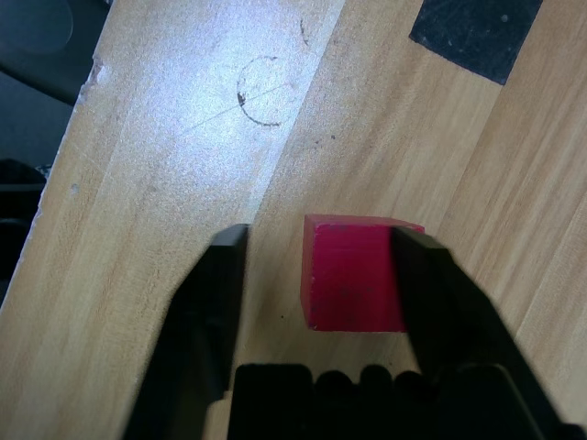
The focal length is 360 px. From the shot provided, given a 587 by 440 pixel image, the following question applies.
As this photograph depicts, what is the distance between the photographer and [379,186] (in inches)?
6.15

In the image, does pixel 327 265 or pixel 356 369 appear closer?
pixel 327 265

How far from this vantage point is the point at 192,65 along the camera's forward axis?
0.150 meters

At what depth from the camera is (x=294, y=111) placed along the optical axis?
0.501ft

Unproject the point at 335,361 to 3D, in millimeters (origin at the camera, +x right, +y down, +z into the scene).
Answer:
(21, 65, 163)

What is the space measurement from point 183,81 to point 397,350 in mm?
151

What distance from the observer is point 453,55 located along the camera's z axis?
0.497ft

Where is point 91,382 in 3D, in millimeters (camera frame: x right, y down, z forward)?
(-89, 74, 163)

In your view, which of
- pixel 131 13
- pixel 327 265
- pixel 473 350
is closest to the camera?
pixel 473 350

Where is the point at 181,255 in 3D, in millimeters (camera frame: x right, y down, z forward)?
(-47, 16, 158)

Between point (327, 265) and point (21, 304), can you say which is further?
point (21, 304)

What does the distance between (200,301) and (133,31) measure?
12.3 centimetres

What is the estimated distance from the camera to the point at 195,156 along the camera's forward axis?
0.154m

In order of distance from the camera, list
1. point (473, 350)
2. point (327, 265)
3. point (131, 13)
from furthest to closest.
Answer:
point (131, 13) > point (327, 265) > point (473, 350)

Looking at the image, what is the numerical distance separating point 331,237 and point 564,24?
0.137 metres

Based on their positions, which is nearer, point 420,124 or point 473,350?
point 473,350

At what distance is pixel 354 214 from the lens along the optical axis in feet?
0.516

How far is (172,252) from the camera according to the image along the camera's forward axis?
0.158 meters

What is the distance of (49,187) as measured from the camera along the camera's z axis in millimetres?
154

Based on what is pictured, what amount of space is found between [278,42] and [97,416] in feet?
0.606

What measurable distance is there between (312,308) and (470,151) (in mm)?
98

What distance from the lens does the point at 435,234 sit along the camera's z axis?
0.159 metres

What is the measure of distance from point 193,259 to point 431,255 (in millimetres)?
100
